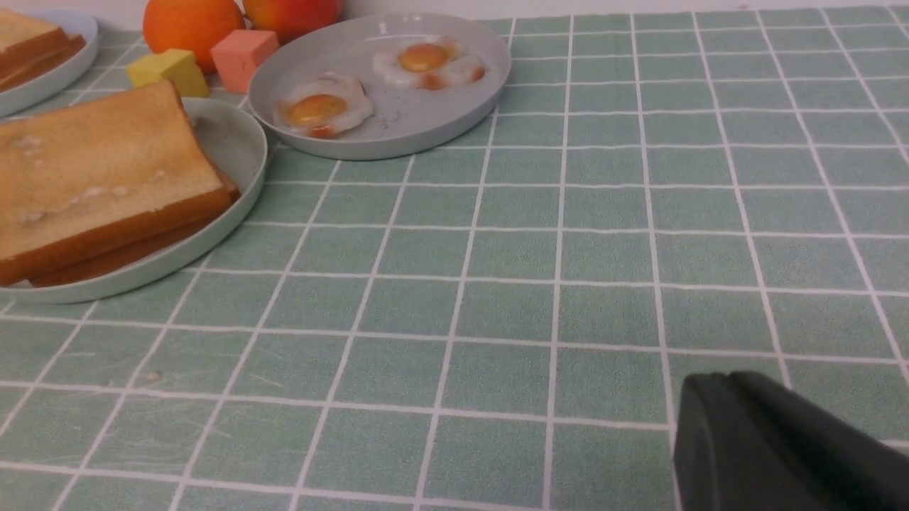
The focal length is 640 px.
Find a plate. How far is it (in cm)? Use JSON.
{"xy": [421, 118], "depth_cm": 43.9}
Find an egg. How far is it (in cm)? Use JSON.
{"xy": [430, 64], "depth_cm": 48.2}
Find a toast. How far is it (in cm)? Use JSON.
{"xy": [109, 176], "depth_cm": 35.2}
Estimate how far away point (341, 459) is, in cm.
26.0
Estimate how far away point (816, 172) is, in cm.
36.0
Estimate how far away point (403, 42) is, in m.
0.514
